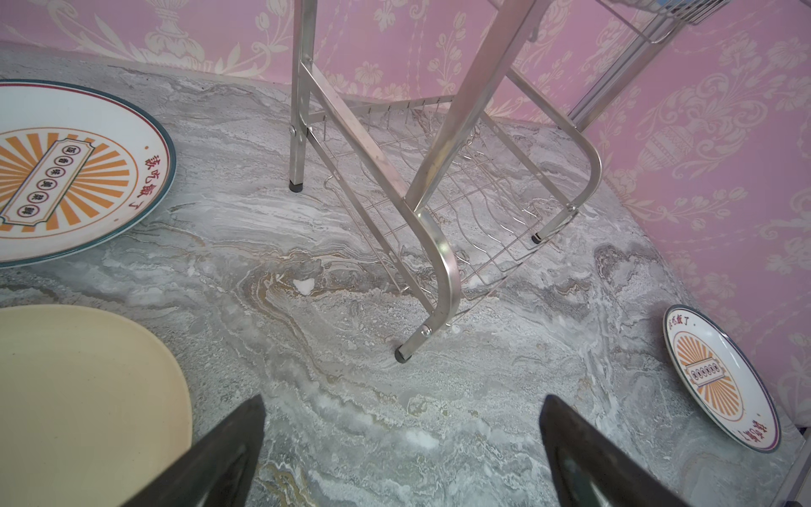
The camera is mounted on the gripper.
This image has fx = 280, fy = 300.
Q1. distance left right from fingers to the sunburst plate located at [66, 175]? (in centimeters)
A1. Roughly 31.1cm to the left.

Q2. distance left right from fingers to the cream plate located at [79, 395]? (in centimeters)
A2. Roughly 22.5cm to the left.

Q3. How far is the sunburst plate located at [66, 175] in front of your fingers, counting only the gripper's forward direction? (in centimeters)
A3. 20.0cm forward.

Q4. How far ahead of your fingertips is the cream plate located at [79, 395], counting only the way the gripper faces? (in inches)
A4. Estimated 2.8in.

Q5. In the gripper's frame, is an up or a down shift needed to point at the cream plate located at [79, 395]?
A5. It's down in the gripper's frame.

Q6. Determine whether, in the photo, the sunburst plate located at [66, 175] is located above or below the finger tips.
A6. In the photo, the sunburst plate located at [66, 175] is above the finger tips.

